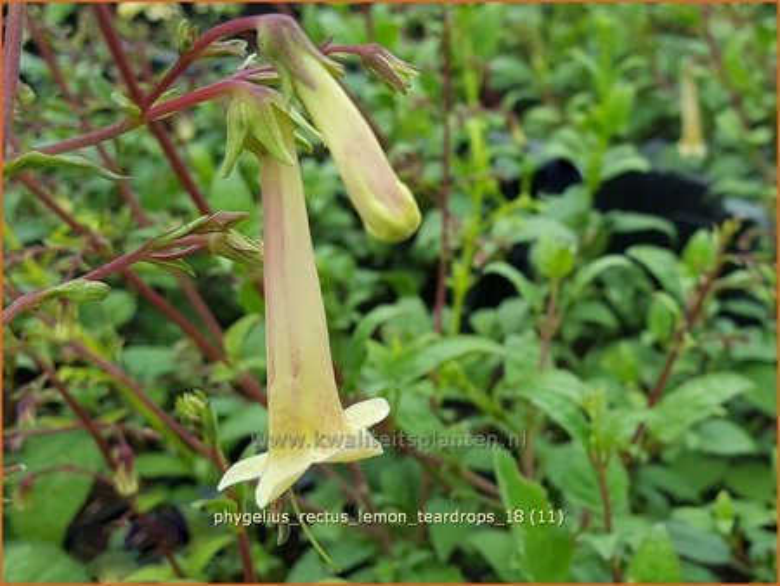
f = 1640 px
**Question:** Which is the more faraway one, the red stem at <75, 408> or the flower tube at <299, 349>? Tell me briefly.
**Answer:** The red stem is further.

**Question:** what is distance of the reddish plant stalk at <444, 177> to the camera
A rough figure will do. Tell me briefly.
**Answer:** That's 31 cm.

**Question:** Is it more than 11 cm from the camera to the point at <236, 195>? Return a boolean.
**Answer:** True

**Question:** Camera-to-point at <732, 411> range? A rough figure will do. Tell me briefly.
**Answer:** Roughly 33 cm from the viewpoint.

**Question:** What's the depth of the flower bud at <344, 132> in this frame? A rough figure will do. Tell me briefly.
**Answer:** 18 cm from the camera.

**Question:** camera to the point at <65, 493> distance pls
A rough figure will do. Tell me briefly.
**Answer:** It's about 28 cm away.

